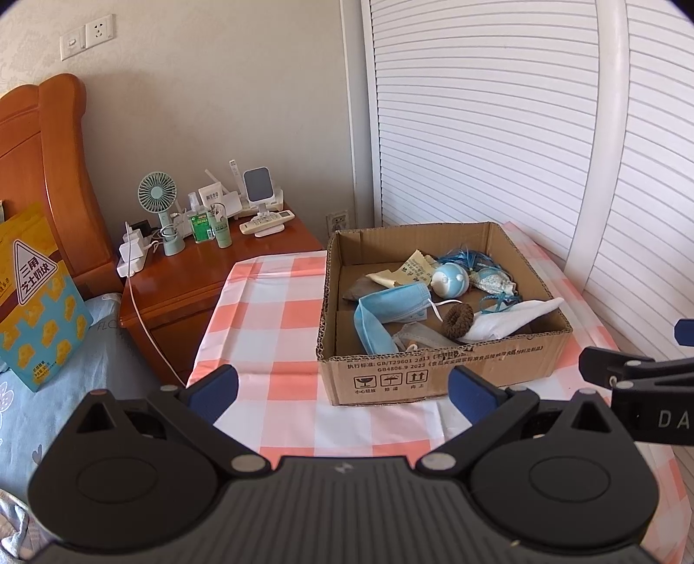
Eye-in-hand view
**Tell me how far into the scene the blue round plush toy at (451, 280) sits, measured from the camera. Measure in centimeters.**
about 38.3 centimeters

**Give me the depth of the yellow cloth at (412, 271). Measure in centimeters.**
about 46.1 centimeters

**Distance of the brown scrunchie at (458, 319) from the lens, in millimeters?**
about 351 millimeters

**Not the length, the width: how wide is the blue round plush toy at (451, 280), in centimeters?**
about 4.9 centimeters

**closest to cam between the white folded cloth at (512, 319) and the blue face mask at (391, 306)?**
the white folded cloth

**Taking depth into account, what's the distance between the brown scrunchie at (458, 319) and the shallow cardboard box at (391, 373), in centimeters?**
about 11.9 centimeters

